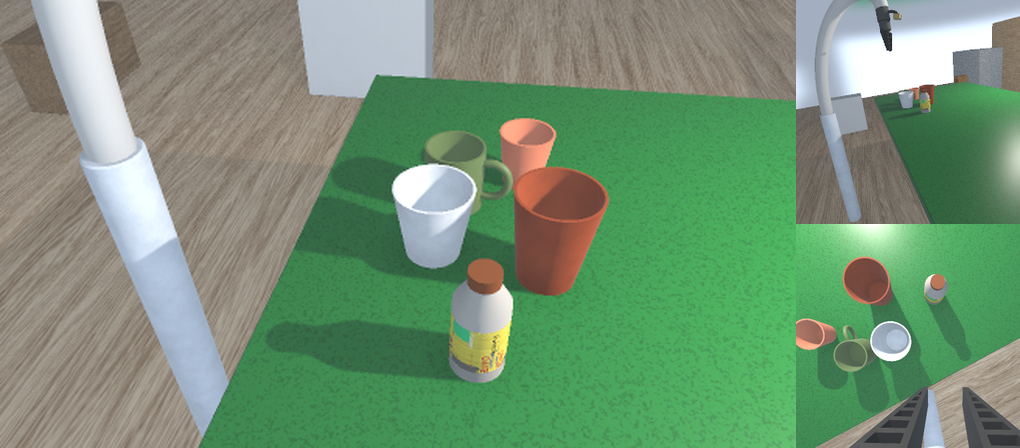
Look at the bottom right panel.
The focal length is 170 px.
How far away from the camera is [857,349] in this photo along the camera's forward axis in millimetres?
486

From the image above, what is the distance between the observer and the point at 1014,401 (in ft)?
3.976

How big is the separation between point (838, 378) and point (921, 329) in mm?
267

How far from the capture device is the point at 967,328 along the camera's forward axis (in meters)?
0.461

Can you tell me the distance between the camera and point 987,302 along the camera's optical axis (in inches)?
17.88

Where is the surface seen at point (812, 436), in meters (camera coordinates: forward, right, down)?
(0.506, -0.265, 0.290)

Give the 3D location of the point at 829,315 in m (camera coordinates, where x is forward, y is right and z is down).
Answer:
(0.495, -0.201, -0.050)

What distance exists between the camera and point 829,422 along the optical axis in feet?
1.645

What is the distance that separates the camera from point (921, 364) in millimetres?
474

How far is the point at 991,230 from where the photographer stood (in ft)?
1.479

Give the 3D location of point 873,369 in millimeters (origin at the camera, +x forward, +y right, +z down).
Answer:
(487, -92, 98)

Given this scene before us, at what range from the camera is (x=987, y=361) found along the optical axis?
48.38 inches

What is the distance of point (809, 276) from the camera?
497mm
